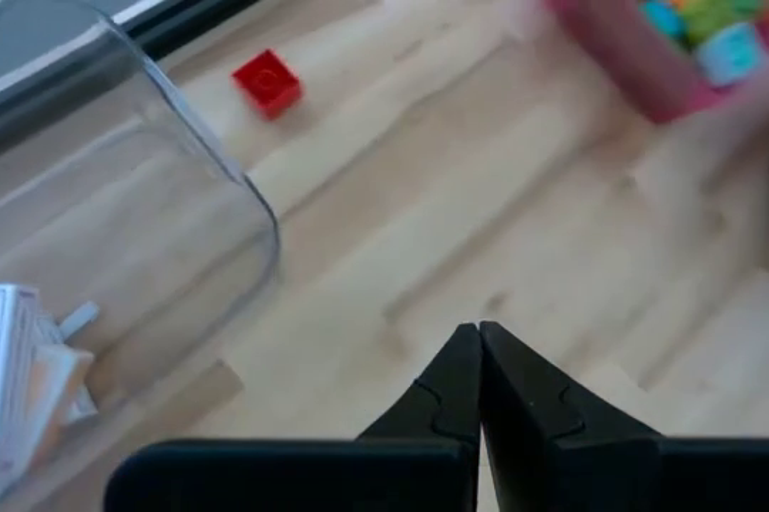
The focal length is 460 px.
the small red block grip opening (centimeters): 3.2
